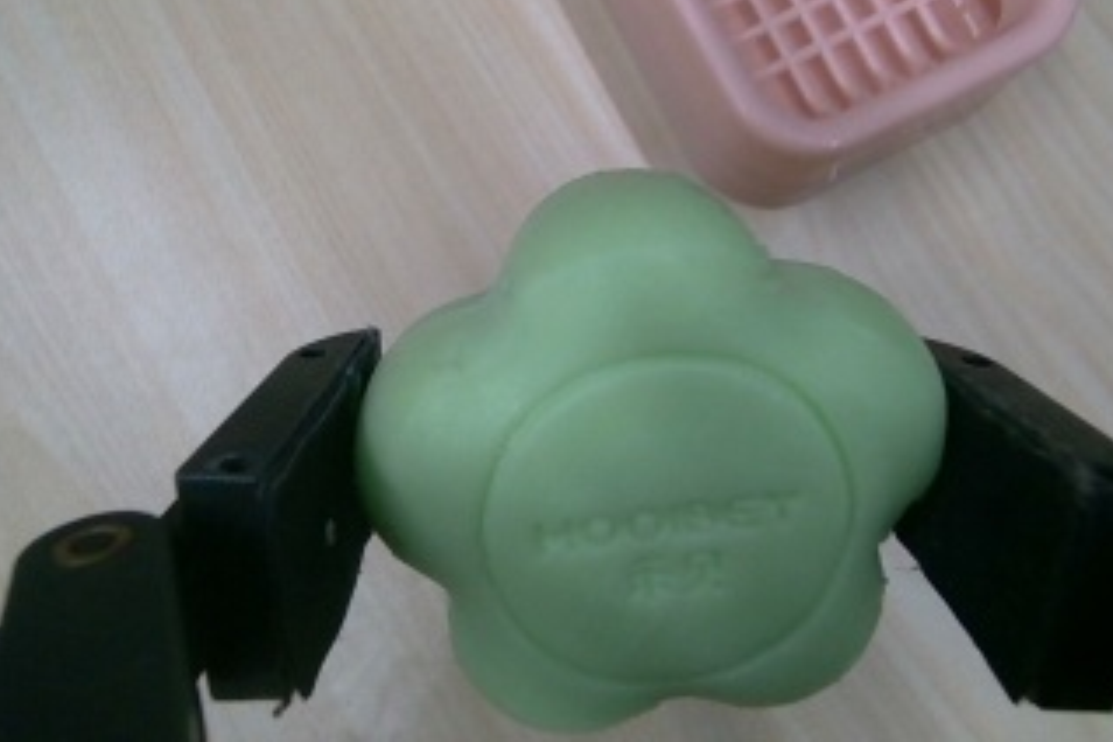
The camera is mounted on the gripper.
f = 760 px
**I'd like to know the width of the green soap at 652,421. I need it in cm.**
about 5.6 cm

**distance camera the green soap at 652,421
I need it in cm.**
about 6.8 cm

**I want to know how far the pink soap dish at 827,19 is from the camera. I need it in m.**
about 0.179 m

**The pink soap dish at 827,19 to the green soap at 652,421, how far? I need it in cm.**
about 14.7 cm

